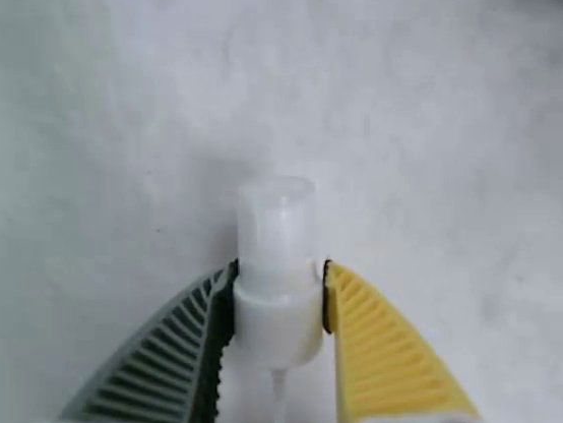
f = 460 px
Distance of point 282,129 from the lens? A rough figure will do.
5 in
What's the distance to point 64,42 from the camera position? A rough figure will do.
5 in
Can you tell me whether point 220,301 or point 10,276 is closer to the camera?
point 220,301
